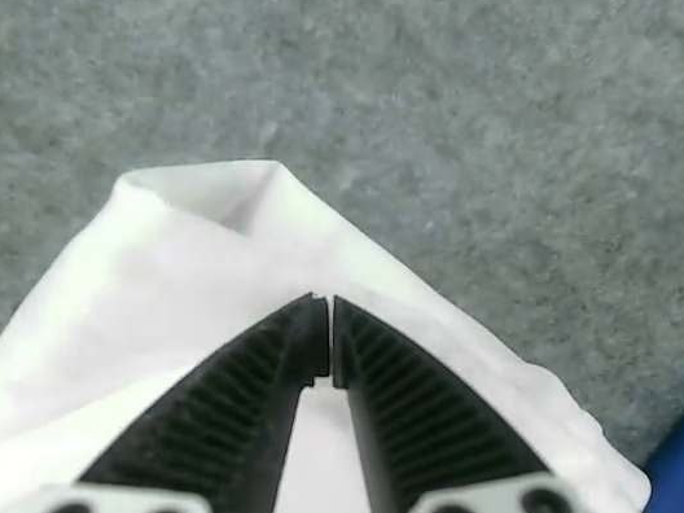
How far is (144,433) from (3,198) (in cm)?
9.1

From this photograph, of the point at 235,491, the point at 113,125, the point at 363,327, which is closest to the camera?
the point at 235,491

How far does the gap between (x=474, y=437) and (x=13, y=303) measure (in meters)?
0.129

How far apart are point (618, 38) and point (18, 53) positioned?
0.142m

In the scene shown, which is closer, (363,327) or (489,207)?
(363,327)

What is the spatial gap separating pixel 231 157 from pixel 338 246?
0.115 feet

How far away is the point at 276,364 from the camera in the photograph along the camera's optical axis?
111 mm

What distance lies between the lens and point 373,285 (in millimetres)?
149

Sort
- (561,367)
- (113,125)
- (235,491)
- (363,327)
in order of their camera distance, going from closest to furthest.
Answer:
(235,491)
(363,327)
(113,125)
(561,367)

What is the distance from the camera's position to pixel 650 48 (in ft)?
0.458

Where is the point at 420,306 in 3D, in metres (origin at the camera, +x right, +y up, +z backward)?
(0.020, -0.013, -0.151)

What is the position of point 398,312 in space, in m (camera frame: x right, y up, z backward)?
(0.014, -0.014, -0.149)

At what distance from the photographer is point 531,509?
0.257ft

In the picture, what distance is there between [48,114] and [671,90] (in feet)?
0.501

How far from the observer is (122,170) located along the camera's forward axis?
14.8 cm

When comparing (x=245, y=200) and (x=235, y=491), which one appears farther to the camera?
(x=245, y=200)

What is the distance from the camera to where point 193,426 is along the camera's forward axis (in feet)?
0.306

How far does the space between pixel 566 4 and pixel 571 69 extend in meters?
0.015

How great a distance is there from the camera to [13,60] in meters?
0.139

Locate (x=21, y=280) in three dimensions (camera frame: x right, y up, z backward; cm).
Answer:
(-8.4, -0.6, -15.9)

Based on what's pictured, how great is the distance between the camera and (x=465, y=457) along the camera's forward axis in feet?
0.288

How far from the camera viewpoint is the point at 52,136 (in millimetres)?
146

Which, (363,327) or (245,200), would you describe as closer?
(363,327)
